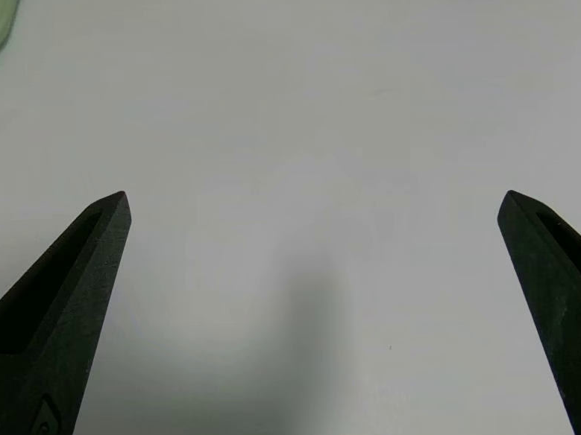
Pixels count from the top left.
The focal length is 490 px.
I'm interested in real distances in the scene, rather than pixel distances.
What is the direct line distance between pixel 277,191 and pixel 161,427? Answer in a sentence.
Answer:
I get 114 mm.
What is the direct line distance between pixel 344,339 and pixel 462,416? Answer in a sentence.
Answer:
I get 58 mm.
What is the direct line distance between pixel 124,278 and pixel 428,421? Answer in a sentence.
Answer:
I get 138 mm.
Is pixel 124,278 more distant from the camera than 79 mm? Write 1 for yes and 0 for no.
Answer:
1
